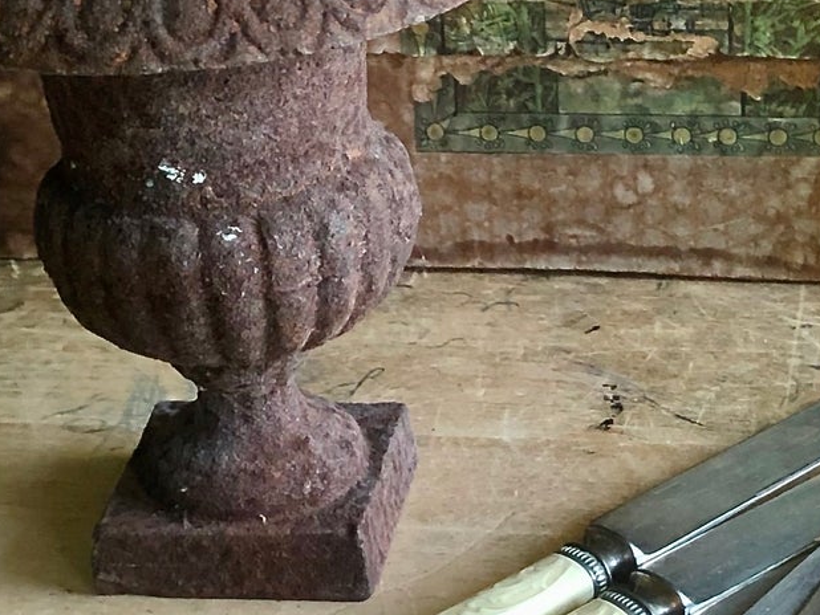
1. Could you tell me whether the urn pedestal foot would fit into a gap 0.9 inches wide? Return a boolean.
False
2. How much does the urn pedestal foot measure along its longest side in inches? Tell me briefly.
3.0 inches, roughly.
